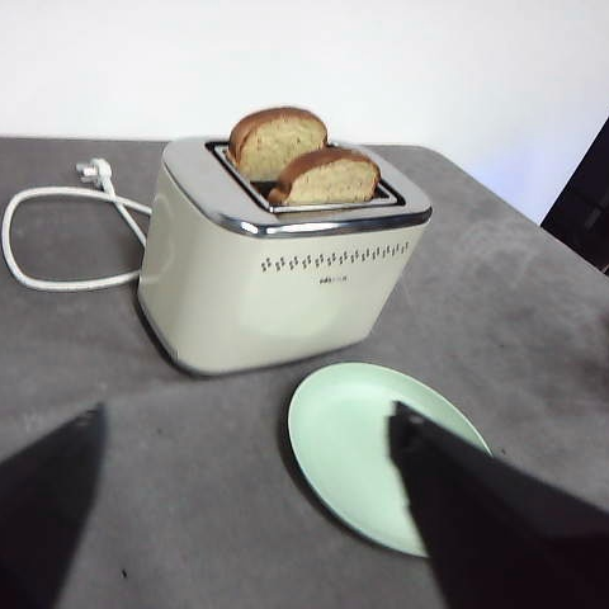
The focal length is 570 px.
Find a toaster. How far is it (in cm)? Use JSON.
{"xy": [253, 284], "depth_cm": 46.4}
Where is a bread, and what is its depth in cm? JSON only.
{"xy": [269, 138], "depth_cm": 50.9}
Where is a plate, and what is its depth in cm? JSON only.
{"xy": [343, 406], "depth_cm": 55.5}
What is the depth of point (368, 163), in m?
0.478
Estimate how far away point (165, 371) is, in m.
0.544
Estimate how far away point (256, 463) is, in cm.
48.9
